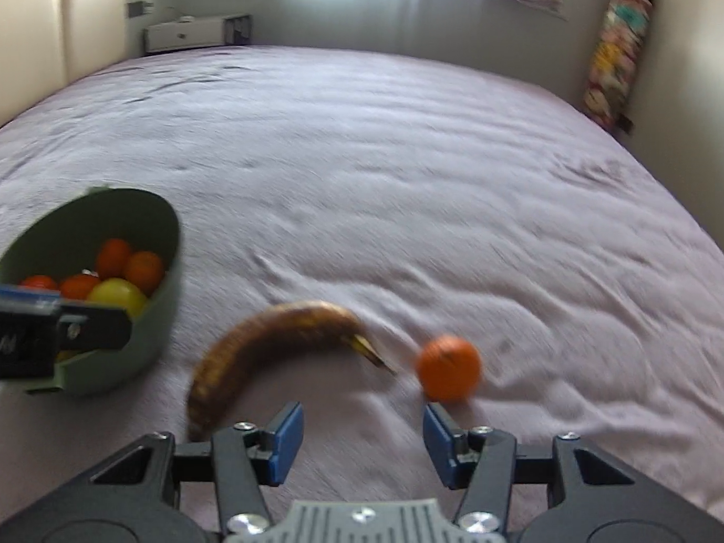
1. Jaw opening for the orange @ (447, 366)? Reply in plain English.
4.6 cm
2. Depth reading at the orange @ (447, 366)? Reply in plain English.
I'd estimate 26.0 cm.
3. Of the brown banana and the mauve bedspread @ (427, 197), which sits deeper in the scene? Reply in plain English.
The mauve bedspread, by depth.
